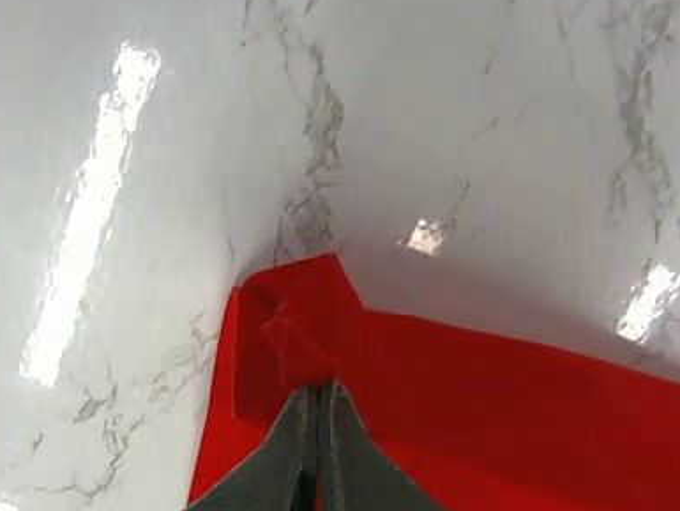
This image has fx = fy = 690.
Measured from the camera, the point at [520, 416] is 23.5 centimeters away.
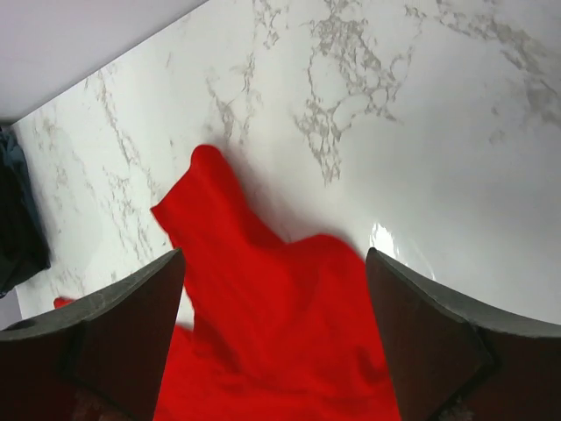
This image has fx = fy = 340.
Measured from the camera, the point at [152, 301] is 11.3 centimeters away.
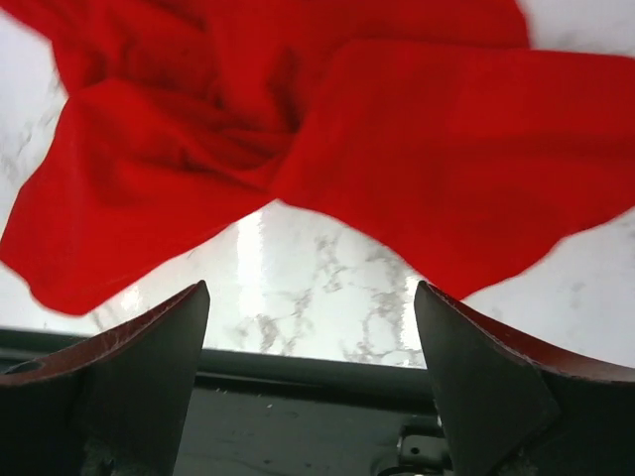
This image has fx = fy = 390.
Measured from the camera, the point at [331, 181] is 22.8 centimeters away.
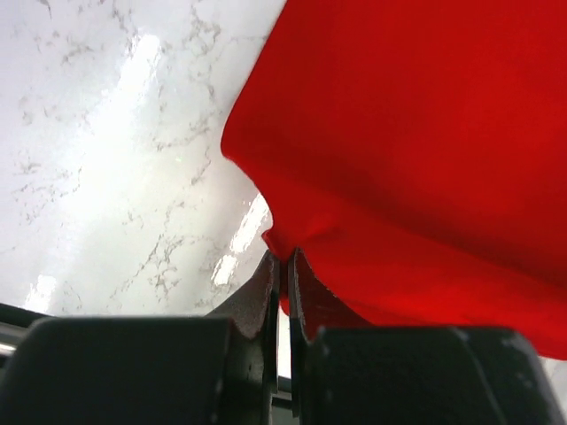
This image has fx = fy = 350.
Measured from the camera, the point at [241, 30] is 20.8 centimeters away.
